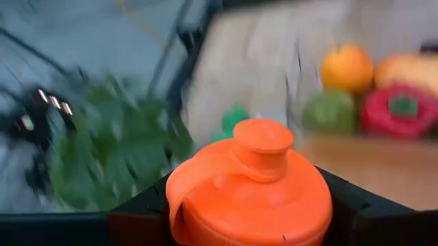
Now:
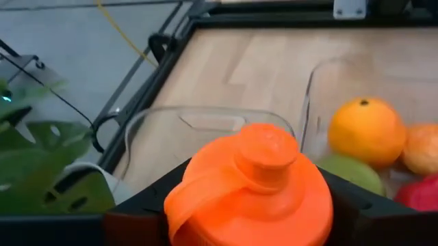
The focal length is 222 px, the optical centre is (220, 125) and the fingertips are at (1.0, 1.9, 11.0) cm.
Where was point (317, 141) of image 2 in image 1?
[316, 80]
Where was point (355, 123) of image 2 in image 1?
[334, 66]
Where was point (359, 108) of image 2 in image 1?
[336, 56]
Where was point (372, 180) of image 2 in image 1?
[346, 102]
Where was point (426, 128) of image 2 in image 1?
[387, 62]
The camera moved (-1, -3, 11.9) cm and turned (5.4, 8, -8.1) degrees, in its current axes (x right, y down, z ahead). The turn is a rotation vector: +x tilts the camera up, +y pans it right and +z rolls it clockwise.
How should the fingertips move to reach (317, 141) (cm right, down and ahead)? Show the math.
Same point in image 1: (316, 80)
Lens distortion: small
With the camera's turn undone = (316, 80) rotated by (-5.4, -8, 8.1) degrees = (284, 114)
Parallax in x = 284 - 317 = -33 px
Pixels from centre = 284 - 220 = 64 px
Depth = (focal length · move right - pixels from centre · move ahead) / parallax = (222 · (-1) - 64 · 11.9) / (-33) = (-222 - 761.6) / (-33) = -983.6 / (-33) = 29.8 cm
Right of the camera = (x - centre x) · depth / focal length = (317 - 220) · 29.8 / 222 = 13.0 cm
Down from the camera = (y - centre y) · depth / focal length = (141 - 125) · 29.8 / 222 = 2.1 cm
Offset = (right, down, depth) - fingertips = (13.0, 2.1, 29.8) - (1.0, 1.9, 11.0) = (12.0, 0.2, 18.8) cm
Would the fingertips close on that exact spot? no
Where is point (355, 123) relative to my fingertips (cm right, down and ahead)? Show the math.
Same point in image 1: (334, 66)
Lens distortion: small
With the camera's turn undone = (334, 66) rotated by (-5.4, -8, 8.1) degrees = (301, 104)
Parallax in x = 301 - 355 = -54 px
Pixels from centre = 301 - 220 = 81 px
Depth = (focal length · move right - pixels from centre · move ahead) / parallax = (222 · (-1) - 81 · 11.9) / (-54) = (-222 - 963.9) / (-54) = -1185.9 / (-54) = 22.0 cm
Right of the camera = (x - centre x) · depth / focal length = (355 - 220) · 22.0 / 222 = 13.4 cm
Down from the camera = (y - centre y) · depth / focal length = (123 - 125) · 22.0 / 222 = -0.2 cm
Offset = (right, down, depth) - fingertips = (13.4, -0.2, 22.0) - (1.0, 1.9, 11.0) = (12.4, -2.1, 11.0) cm
Would the fingertips close on that exact spot? no
